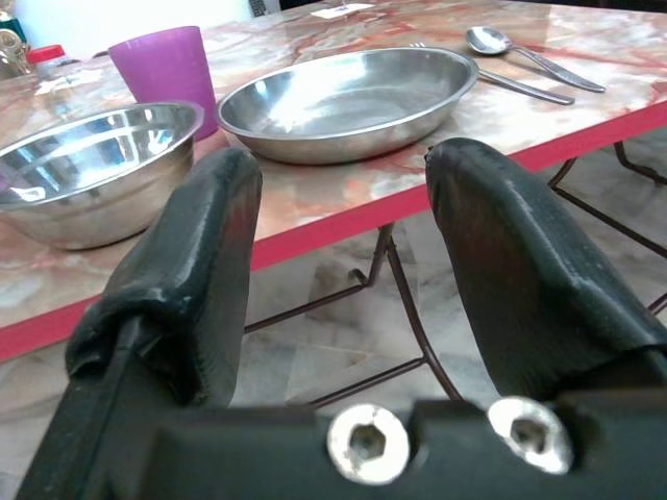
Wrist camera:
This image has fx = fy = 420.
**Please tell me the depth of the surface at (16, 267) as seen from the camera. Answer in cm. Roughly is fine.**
24 cm

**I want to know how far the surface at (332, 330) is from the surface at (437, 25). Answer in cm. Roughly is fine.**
79 cm

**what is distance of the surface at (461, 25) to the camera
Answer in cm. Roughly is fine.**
57 cm

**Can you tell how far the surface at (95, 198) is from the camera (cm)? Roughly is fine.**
21 cm

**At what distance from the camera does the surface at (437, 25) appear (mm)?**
597 mm

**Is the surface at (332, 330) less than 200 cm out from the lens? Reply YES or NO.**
YES

